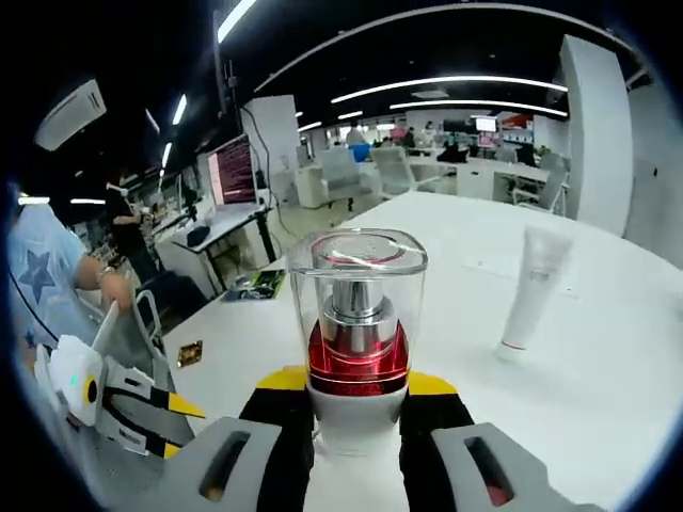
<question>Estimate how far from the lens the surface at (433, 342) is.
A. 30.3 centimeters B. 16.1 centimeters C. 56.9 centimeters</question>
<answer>A. 30.3 centimeters</answer>
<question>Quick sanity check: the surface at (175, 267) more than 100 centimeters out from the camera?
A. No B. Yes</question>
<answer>B. Yes</answer>
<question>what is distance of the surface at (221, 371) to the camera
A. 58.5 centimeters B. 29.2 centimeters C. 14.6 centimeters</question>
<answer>B. 29.2 centimeters</answer>
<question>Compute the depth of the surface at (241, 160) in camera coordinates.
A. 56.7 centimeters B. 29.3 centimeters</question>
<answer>A. 56.7 centimeters</answer>
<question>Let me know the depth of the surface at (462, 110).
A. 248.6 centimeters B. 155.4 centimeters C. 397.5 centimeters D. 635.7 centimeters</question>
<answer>C. 397.5 centimeters</answer>
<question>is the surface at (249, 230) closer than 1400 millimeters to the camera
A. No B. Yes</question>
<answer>A. No</answer>
